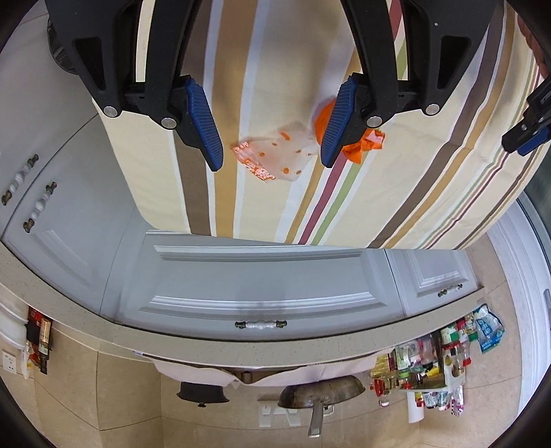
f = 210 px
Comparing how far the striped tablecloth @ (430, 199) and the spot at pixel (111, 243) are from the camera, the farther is the spot at pixel (111, 243).
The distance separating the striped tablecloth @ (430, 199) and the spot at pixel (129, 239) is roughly 754 millimetres.
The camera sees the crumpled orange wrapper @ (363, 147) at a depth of 156 millimetres.
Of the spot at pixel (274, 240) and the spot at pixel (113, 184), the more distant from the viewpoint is the spot at pixel (113, 184).
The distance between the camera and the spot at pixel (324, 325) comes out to 444 millimetres.
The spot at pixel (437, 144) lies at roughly 176 millimetres from the camera.
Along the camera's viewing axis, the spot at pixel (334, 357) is 380 millimetres out.
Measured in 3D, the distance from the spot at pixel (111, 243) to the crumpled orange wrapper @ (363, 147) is 621 millimetres.
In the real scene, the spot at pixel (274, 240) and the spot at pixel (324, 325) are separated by 289 millimetres, point to point.
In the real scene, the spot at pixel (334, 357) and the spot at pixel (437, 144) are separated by 448 millimetres, point to point.
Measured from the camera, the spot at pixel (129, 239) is 552 millimetres away.
